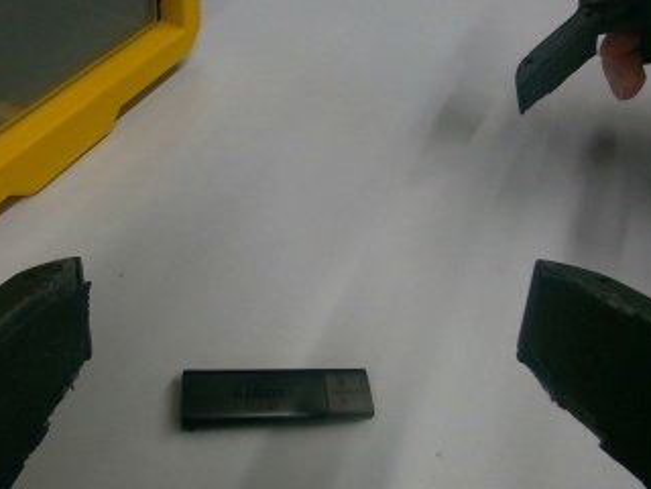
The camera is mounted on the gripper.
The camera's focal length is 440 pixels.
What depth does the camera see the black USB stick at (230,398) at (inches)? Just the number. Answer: 5.5
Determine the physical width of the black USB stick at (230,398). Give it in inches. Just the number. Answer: 0.6
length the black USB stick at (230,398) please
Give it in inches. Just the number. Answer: 2.4
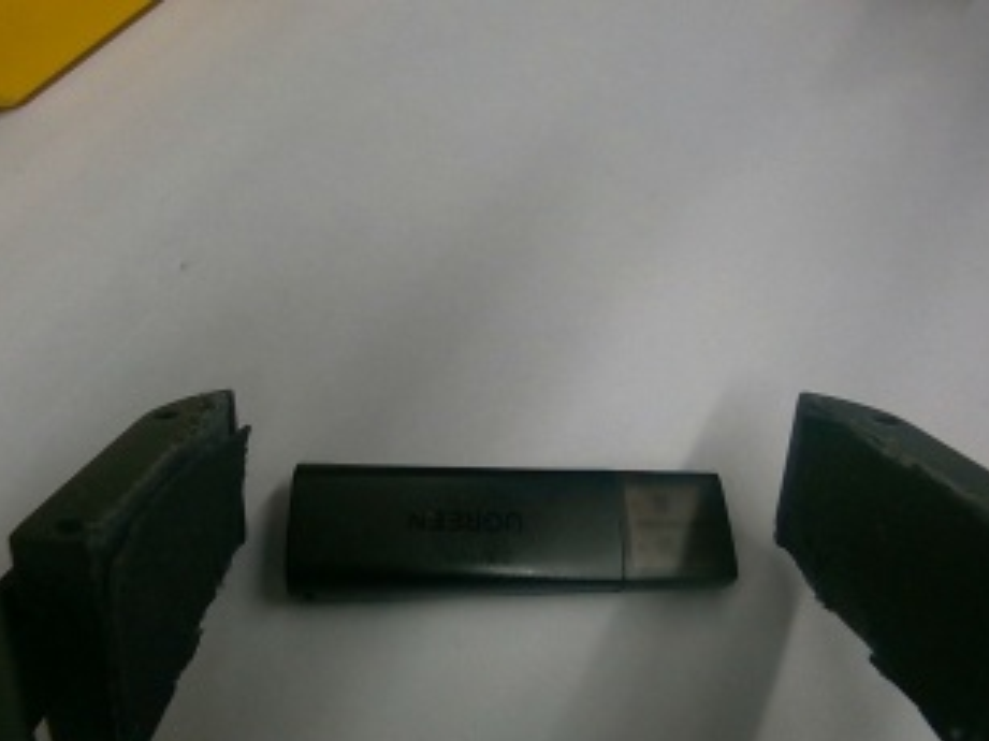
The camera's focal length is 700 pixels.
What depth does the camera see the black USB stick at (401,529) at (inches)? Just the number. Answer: 3.8
